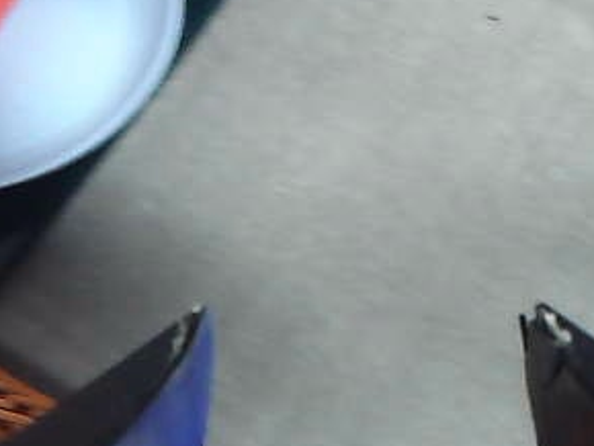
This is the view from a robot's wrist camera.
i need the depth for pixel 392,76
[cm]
46.2 cm, roughly.

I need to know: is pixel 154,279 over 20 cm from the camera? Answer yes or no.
yes

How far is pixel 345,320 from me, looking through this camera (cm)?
Roughly 41.5 cm.

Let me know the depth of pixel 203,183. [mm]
Pixel 203,183 sits about 441 mm away.

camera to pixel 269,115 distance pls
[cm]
Close to 45.3 cm.

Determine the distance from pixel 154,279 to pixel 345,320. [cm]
8.7 cm

